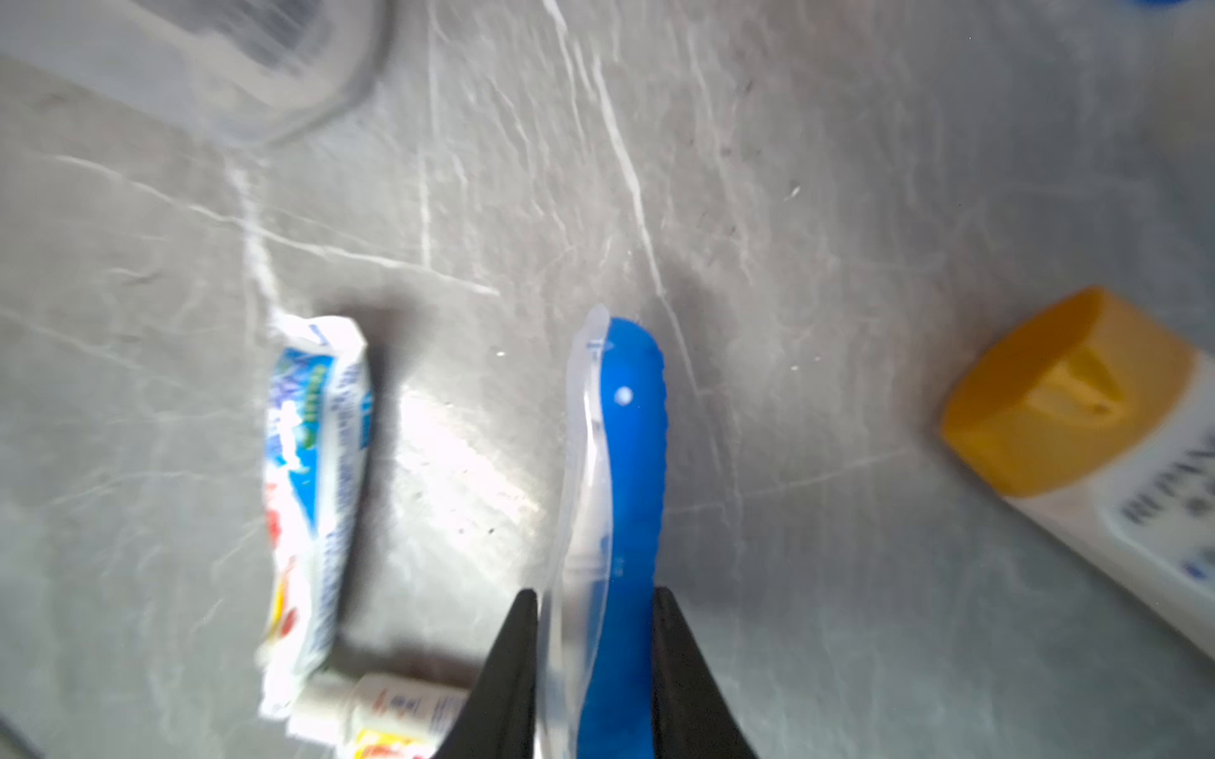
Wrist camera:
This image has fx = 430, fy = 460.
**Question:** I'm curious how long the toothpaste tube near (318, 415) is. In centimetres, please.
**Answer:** 9.6 cm

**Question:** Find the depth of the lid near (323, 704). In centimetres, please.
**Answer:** 11.4 cm

